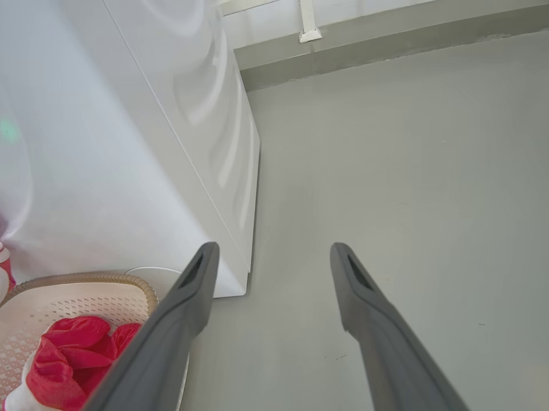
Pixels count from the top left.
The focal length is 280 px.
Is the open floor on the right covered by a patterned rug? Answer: No, it is bare.
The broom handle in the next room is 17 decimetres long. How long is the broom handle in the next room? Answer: 17 decimetres
depth check: the point at x=418, y=52 vs the point at x=479, y=100, which is farther Answer: The point at x=418, y=52
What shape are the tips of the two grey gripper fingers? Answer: Rounded
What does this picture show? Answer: Two grey gripper fingers point over a plain grey floor, with a white appliance-like cabinet and a basket holding red and white fabric on the left.
